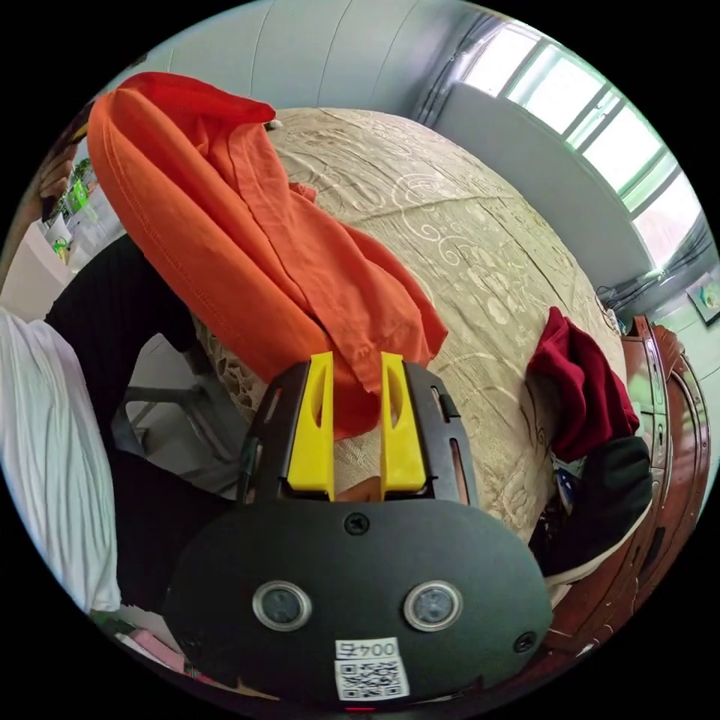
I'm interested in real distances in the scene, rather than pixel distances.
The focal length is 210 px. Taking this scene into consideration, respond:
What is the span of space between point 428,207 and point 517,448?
0.63 meters

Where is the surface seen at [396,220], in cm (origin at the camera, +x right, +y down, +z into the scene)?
(8.1, -33.7, 41.5)

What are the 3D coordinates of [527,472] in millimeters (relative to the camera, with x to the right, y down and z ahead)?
(345, 218, 322)

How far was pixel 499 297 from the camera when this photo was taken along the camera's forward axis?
430mm

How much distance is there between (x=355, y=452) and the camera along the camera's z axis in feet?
0.85

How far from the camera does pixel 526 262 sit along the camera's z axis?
53.2 cm

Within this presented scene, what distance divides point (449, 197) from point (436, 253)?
341 millimetres

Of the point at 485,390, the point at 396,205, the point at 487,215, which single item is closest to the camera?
the point at 485,390

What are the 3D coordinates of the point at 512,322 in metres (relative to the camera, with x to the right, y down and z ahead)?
(0.358, -0.105, 0.417)

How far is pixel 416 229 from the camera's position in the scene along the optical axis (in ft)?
1.39

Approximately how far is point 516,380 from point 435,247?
34.0cm

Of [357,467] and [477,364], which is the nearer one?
[357,467]

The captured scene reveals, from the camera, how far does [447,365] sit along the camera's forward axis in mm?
335

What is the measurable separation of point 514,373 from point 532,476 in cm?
22.9

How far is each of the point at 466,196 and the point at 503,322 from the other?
54.7 centimetres

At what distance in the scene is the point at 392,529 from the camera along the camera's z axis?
0.04 m

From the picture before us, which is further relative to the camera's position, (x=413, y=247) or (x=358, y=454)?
(x=413, y=247)

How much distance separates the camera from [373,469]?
258 mm

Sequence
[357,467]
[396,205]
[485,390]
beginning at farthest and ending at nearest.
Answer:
[396,205], [485,390], [357,467]

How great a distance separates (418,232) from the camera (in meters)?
0.42

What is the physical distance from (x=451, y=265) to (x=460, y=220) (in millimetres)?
230

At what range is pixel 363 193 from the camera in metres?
0.42

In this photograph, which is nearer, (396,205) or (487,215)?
(396,205)
